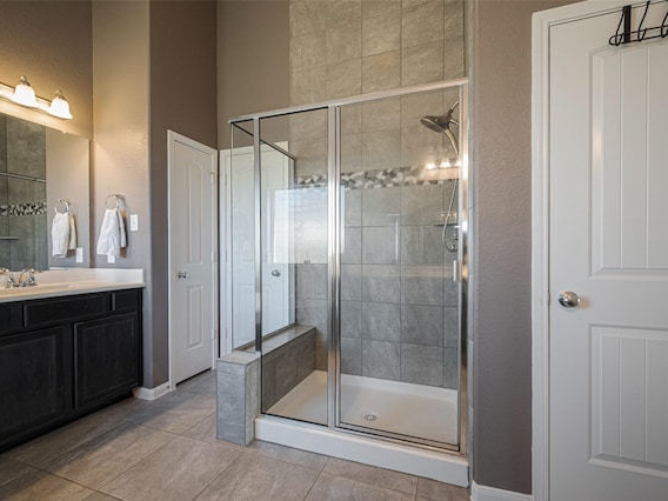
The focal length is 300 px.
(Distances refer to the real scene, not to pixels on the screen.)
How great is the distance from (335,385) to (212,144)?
261cm

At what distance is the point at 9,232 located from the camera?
7.13 feet

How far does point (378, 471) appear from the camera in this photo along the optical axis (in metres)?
1.56

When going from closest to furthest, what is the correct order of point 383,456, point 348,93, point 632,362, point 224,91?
point 632,362
point 383,456
point 348,93
point 224,91

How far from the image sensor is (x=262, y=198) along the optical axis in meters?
2.15

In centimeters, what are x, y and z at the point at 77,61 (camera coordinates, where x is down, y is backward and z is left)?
(-155, -252, 210)

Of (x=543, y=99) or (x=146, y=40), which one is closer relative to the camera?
(x=543, y=99)

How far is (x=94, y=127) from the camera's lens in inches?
103

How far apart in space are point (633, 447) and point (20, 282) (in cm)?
359

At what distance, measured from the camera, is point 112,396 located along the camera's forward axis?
2.22 meters

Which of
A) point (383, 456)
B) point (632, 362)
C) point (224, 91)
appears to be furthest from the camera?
point (224, 91)

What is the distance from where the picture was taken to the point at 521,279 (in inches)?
49.7

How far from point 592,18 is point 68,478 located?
124 inches

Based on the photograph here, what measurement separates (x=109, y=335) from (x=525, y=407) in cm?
262

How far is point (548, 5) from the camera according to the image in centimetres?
120

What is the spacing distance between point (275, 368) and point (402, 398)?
3.36 ft

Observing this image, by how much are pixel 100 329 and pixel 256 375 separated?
3.96 ft

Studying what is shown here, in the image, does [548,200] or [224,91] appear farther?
[224,91]

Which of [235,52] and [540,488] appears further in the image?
[235,52]

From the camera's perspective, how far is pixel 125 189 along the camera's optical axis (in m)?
2.51

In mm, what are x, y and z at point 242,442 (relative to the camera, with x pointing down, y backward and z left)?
(1138, -1788, 536)

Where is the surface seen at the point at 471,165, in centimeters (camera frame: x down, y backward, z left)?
(-41, -141, -66)

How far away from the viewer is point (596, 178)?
116 centimetres
